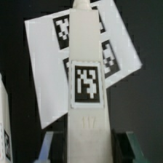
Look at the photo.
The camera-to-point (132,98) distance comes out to 8.6 inches.
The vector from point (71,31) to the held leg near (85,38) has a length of 0.5 inches.
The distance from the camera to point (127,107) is 8.3 inches.
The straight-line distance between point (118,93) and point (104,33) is 3.3 inches.
